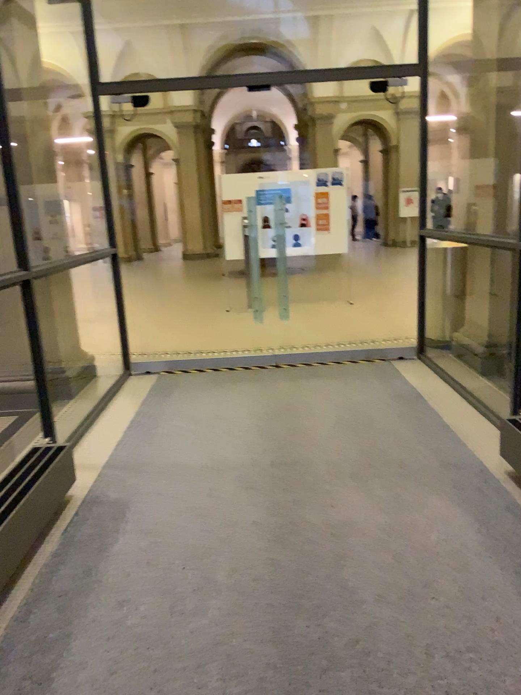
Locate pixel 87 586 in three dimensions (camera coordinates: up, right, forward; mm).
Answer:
(-957, -670, 2236)

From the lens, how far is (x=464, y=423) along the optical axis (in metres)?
3.65

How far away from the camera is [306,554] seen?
7.77ft

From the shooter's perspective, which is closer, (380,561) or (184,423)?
(380,561)

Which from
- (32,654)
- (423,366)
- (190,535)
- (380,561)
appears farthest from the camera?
(423,366)

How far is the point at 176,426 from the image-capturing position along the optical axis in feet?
12.8

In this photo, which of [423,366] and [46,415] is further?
[423,366]

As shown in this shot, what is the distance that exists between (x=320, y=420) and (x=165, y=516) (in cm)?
143

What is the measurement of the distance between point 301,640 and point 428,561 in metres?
0.66

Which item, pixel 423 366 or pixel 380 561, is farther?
pixel 423 366

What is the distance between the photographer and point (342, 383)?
4.56 metres

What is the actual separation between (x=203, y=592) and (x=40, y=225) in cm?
341

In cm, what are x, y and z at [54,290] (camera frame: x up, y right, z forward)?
(41, -171, 480)

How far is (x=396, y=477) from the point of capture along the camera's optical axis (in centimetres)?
299

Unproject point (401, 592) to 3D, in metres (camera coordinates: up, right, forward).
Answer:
(-0.92, 0.52, 2.10)

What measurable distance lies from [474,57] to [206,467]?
364 cm

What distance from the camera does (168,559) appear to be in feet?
7.81

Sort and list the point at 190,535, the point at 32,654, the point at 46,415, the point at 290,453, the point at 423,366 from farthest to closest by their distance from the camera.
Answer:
the point at 423,366 > the point at 46,415 > the point at 290,453 > the point at 190,535 > the point at 32,654

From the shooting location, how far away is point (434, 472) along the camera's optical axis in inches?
119

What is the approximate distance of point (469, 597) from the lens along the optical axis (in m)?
2.06

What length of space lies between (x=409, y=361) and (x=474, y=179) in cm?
155

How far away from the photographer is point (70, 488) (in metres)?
3.03

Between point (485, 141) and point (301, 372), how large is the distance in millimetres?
2335
